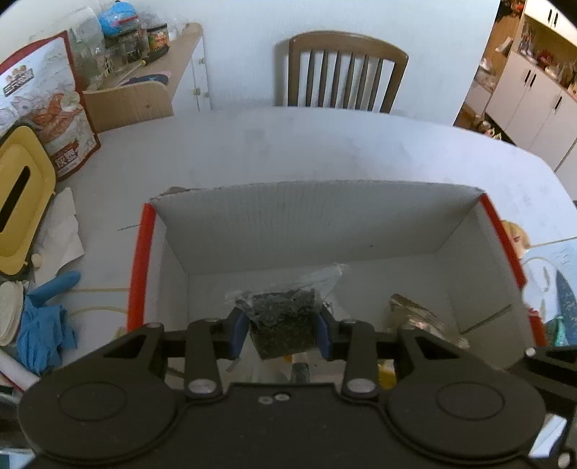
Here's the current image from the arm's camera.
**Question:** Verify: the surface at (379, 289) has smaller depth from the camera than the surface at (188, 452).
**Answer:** No

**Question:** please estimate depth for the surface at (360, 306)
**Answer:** Roughly 24.3 centimeters from the viewpoint.

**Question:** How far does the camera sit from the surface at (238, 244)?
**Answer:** Estimated at 21.8 centimeters.

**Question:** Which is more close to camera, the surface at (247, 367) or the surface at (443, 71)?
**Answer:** That's the surface at (247, 367).

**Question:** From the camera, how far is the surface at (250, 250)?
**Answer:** About 22.8 centimeters.

